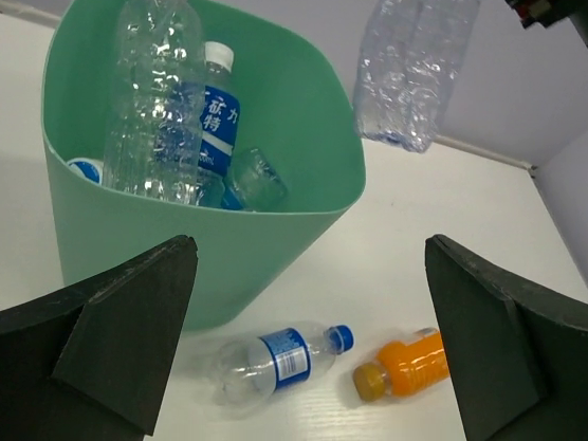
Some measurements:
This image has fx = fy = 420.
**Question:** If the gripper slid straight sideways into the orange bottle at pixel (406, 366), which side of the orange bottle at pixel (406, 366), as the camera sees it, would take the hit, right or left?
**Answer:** left

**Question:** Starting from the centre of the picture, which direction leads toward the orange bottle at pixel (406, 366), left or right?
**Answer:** right

